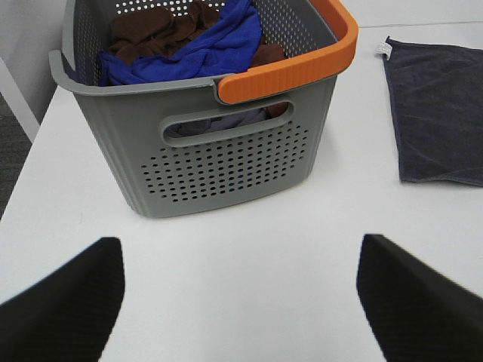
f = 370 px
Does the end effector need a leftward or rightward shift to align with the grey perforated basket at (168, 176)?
left
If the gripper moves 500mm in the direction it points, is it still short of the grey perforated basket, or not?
No
